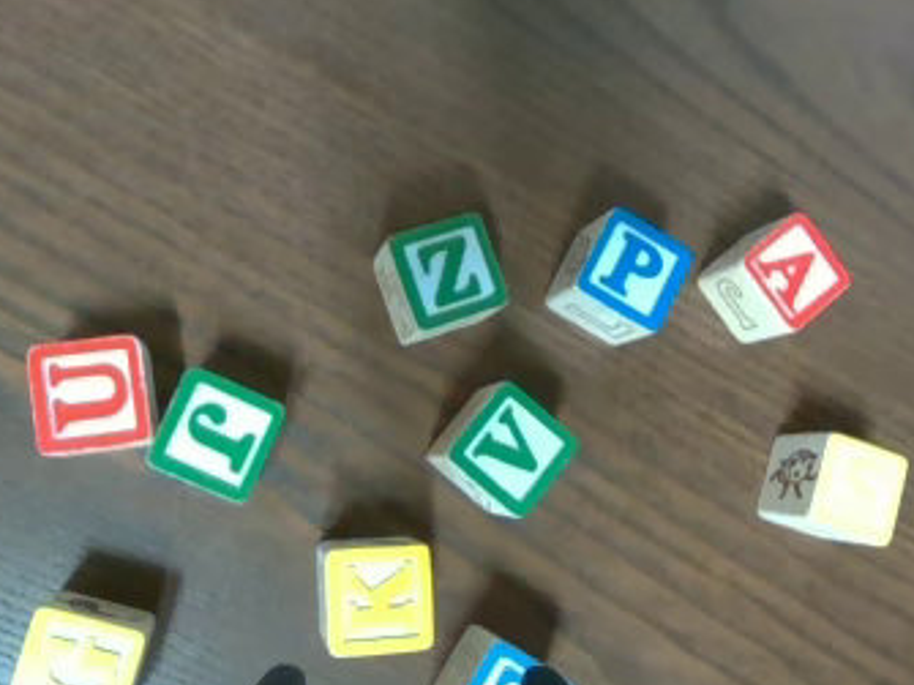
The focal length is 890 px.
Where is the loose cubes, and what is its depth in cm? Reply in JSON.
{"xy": [451, 282], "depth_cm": 26.2}
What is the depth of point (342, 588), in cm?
25.0
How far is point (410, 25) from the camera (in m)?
0.30
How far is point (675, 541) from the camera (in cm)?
30.1
